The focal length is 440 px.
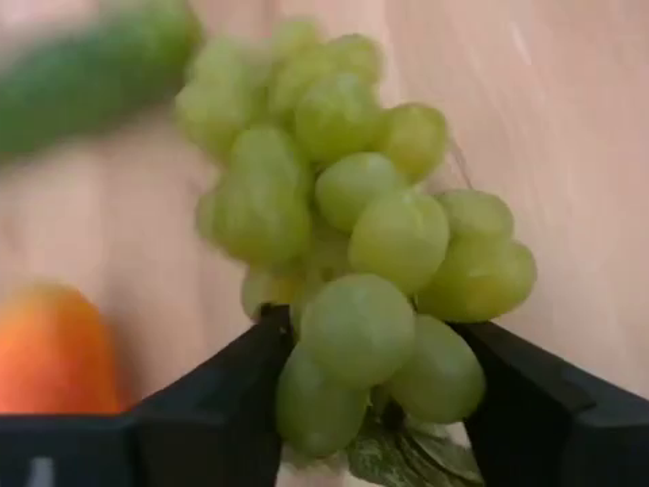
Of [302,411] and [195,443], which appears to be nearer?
[195,443]

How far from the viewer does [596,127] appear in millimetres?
139

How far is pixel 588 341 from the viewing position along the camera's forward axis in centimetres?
13.0

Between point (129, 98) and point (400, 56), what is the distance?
0.107 m

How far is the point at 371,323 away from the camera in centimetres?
7.2

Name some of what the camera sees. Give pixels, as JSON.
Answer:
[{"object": "green grapes", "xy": [350, 232]}]

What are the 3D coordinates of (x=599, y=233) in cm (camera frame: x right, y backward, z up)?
(8.6, -13.4, 0.3)

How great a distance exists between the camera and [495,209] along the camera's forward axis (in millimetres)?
93

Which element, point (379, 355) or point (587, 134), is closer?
point (379, 355)

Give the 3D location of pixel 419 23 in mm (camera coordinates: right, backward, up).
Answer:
(36, -165, 83)

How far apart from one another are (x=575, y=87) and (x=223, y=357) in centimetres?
14.1

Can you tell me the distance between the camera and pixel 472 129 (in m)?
0.152

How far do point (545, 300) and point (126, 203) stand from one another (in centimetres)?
17.0

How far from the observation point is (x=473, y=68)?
0.509 feet

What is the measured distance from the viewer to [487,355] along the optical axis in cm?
8.0

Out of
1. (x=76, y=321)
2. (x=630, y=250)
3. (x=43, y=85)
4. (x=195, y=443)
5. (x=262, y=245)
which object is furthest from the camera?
(x=43, y=85)

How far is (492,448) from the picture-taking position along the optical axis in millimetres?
80
